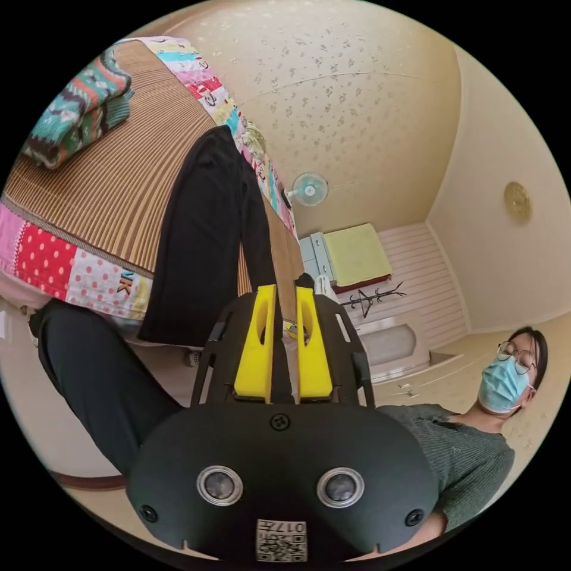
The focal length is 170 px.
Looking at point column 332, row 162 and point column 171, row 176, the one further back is point column 332, row 162.
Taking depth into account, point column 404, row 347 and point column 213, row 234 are 3.07 metres apart.
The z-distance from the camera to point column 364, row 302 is 2.60 metres.
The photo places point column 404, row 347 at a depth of 2.31 metres.
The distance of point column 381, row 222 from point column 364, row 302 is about 1.52 metres.
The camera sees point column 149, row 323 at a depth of 0.24 metres.
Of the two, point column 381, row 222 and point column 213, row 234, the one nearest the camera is point column 213, row 234.
